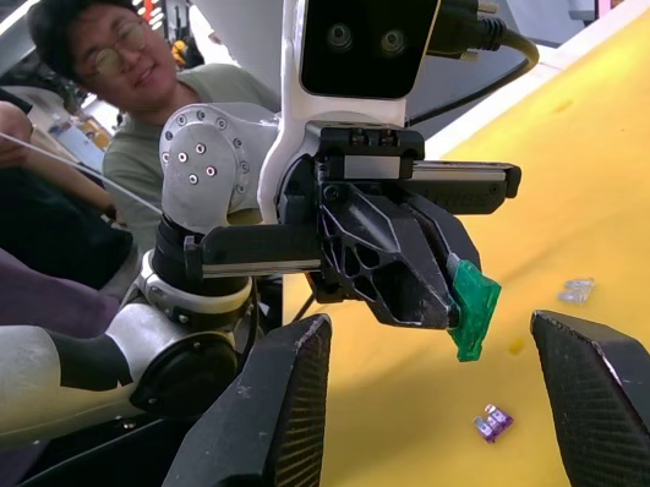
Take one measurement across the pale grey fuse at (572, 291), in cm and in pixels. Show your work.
True span ≈ 2.0 cm
Endpoints: (560, 291), (591, 291)
Span in pixels = 591 - 560 = 31 px
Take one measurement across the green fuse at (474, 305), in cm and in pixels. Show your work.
True span ≈ 2.0 cm
Endpoints: (474, 266), (474, 360)
Span in pixels = 360 - 266 = 94 px
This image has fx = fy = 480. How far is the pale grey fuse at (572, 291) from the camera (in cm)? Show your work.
Depth = focal length · true span / span in pixels = 480 · 2.0 / 31 = 31.0 cm
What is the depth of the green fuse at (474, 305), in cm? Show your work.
Depth = focal length · true span / span in pixels = 480 · 2.0 / 94 = 10.2 cm
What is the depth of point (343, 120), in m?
0.178
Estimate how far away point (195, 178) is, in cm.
24.2
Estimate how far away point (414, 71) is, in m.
0.169
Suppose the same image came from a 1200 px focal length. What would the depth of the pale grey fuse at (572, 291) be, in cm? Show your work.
Depth = focal length · true span / span in pixels = 1200 · 2.0 / 31 = 77.4 cm
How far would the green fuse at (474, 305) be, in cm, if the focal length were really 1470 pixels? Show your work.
Depth = focal length · true span / span in pixels = 1470 · 2.0 / 94 = 31.3 cm
